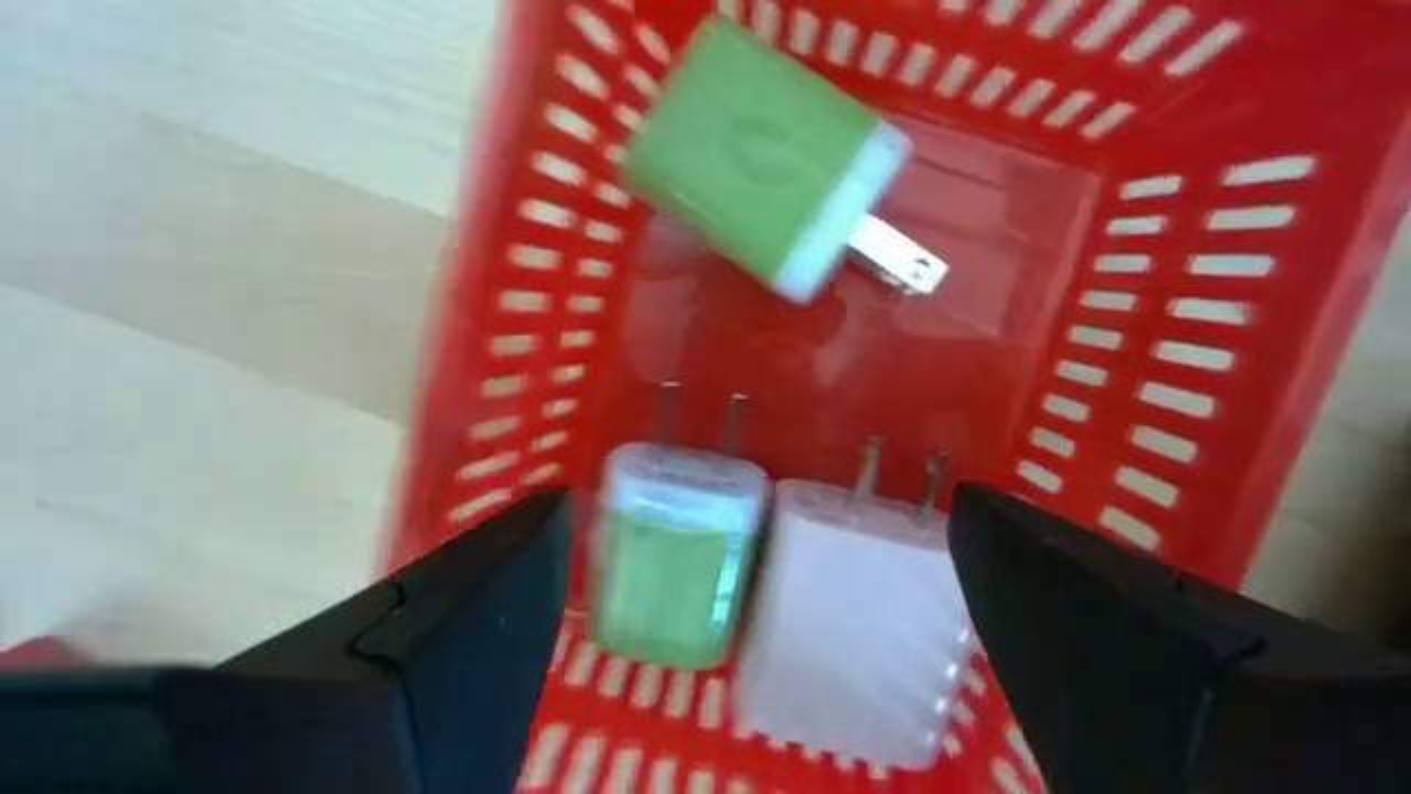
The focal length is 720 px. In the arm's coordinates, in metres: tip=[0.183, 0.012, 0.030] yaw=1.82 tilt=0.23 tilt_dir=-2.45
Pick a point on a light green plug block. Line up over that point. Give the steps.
Light green plug block: pixel (759, 153)
Where the gripper would land: (774, 470)
Gap right in the picture ≈ -0.004 m
Gap up in the picture ≈ 0.055 m
Picture right, in the arm's axes = (cos(yaw), sin(yaw)) = (cos(1.82), sin(1.82)) = (-0.247, 0.969)
Picture up, in the arm's axes = (-sin(yaw), cos(yaw)) = (-0.969, -0.247)
Move = gap right × picture right + gap up × picture up = -0.004 × (-0.247, 0.969) + 0.055 × (-0.969, -0.247) = (-0.052, -0.017) m
Target = tip + move = (0.183, 0.012) + (-0.052, -0.017) = (0.131, -0.005) m
Length of the move = √((-0.052)² + (-0.017)²) = 0.055 m
Already lined up (within 0.02 m)? 0.055 ≥ 0.02, so no
